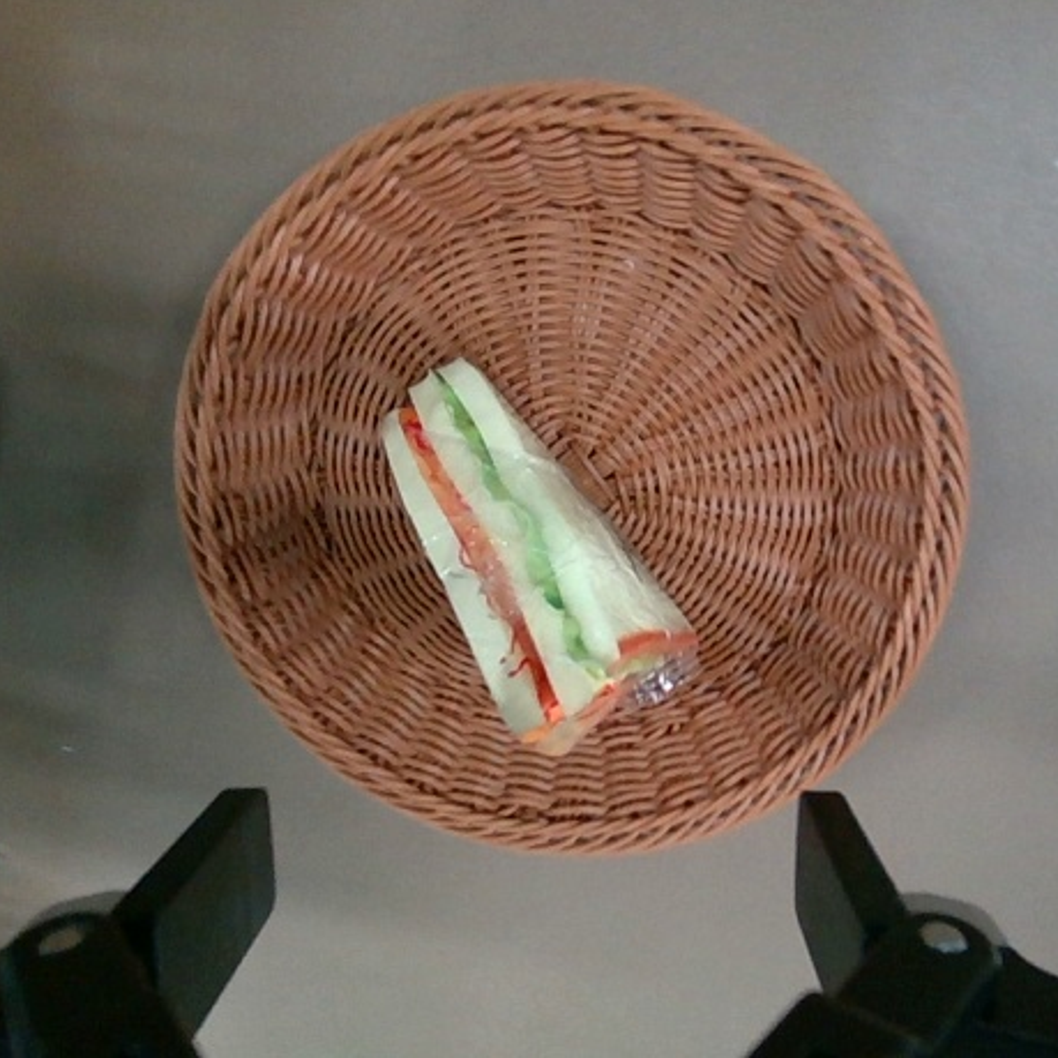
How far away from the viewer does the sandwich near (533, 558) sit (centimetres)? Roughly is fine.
29 cm or so.
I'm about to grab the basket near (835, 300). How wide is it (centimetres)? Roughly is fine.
29 cm wide.
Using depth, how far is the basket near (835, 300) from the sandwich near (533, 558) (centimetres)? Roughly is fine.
I'd say 14 cm.
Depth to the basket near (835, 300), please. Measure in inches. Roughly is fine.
12 in from the camera.
